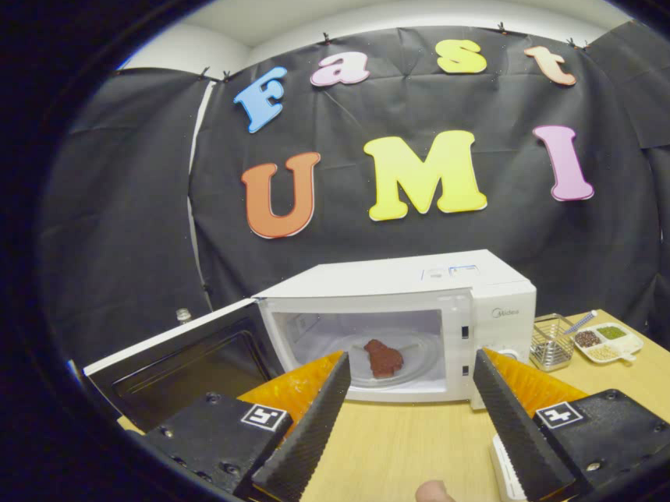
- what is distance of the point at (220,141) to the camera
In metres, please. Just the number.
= 0.935
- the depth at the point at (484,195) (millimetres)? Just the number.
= 629
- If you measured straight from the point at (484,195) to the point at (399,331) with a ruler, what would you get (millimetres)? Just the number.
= 512
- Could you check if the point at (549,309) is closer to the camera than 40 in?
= Yes
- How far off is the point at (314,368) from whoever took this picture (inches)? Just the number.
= 5.1
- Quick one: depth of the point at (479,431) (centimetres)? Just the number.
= 23.7
